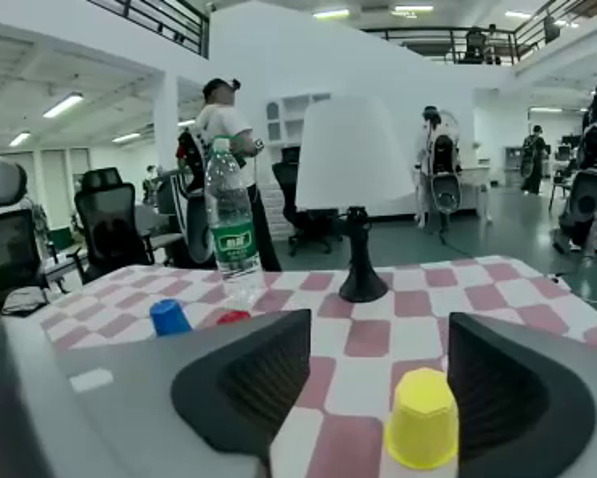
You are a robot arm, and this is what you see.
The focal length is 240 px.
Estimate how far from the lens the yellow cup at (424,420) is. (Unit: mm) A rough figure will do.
146 mm.

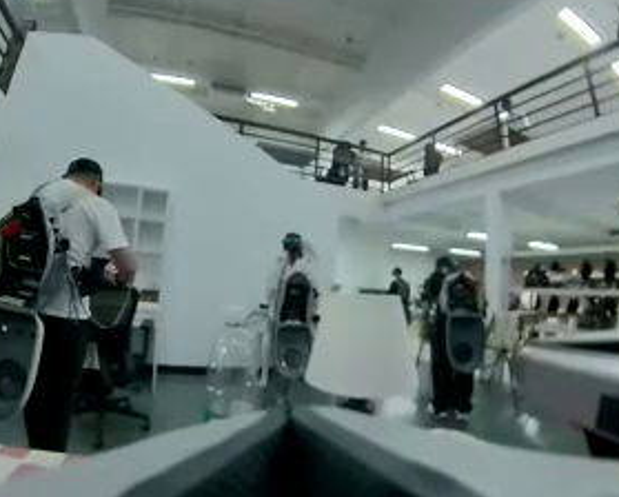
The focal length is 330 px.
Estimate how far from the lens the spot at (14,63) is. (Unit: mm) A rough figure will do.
2396 mm.

